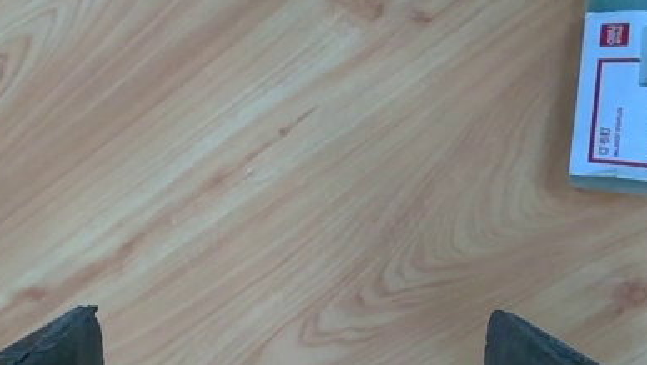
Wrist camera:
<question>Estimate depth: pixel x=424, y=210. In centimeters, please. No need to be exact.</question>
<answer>It's about 30 centimeters away.</answer>
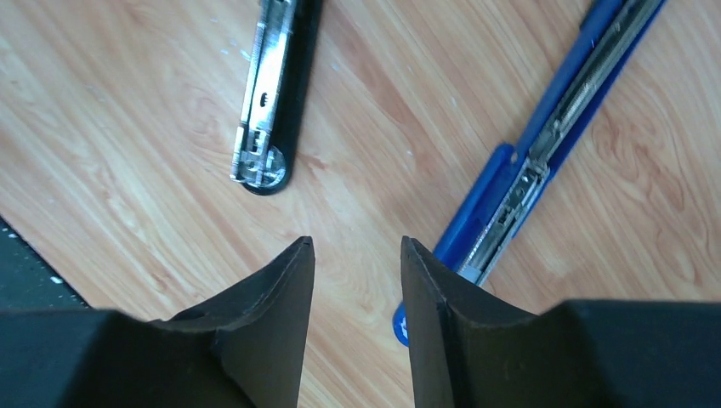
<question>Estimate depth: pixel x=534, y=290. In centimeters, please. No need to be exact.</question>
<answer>It's about 25 centimeters away.</answer>
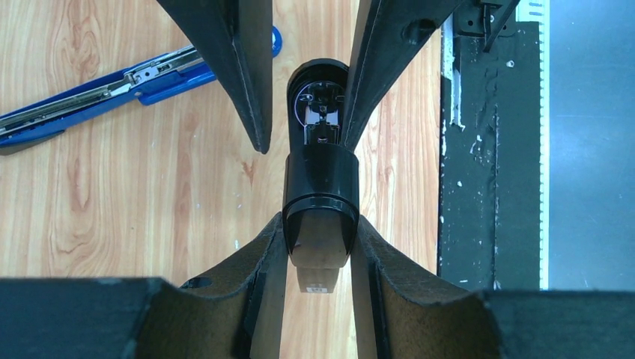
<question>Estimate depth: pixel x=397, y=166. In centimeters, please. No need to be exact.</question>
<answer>It's about 35 centimeters away.</answer>
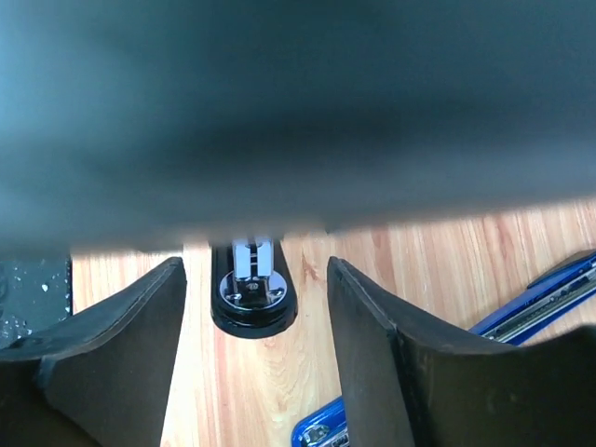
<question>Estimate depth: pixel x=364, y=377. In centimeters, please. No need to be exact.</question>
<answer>It's about 10 centimeters away.</answer>
